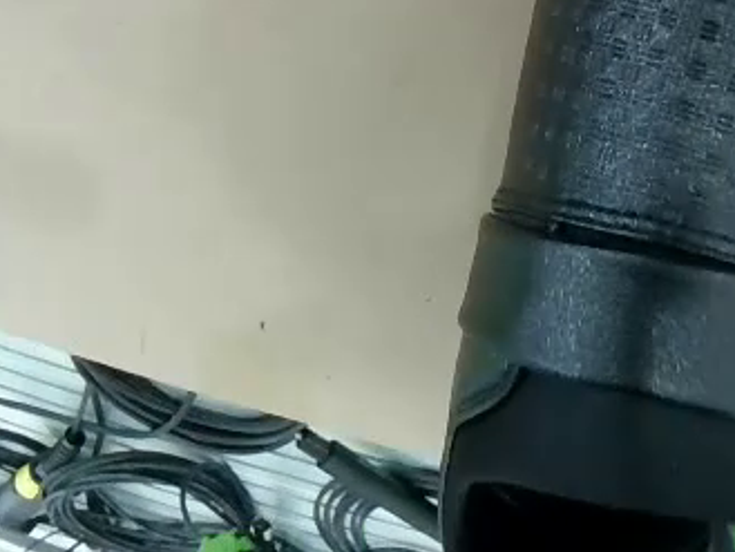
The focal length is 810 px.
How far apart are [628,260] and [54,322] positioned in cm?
25.4

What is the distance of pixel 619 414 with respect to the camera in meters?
0.111

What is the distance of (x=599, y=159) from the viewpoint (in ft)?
0.367

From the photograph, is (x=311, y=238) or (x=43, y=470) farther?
(x=43, y=470)

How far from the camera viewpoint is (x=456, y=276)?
0.231 m

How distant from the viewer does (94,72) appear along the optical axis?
0.213 meters

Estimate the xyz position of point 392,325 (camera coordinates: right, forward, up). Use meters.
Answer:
(0.008, 0.253, -0.015)

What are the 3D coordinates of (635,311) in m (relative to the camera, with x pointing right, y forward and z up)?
(0.037, 0.107, -0.005)

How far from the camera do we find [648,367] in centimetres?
10.7

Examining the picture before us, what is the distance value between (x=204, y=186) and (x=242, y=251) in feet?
0.084

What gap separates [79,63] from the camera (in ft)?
0.696

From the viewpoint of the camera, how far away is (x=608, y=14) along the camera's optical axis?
10.9cm

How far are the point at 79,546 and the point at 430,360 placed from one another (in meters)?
0.674

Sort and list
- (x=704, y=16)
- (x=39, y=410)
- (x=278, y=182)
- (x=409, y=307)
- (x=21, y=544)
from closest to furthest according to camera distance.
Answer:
(x=704, y=16) → (x=278, y=182) → (x=409, y=307) → (x=39, y=410) → (x=21, y=544)

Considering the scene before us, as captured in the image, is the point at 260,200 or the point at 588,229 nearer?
the point at 588,229

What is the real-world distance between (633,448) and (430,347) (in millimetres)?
146

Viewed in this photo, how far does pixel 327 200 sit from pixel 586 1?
4.77 inches

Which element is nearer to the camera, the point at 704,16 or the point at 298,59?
the point at 704,16

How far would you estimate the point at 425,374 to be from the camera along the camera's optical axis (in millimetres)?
266

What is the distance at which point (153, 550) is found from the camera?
0.736 m

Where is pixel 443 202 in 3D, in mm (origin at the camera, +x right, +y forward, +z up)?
(20, 214, 20)

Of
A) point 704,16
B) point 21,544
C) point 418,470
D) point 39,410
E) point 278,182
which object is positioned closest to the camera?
point 704,16

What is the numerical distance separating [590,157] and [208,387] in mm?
223
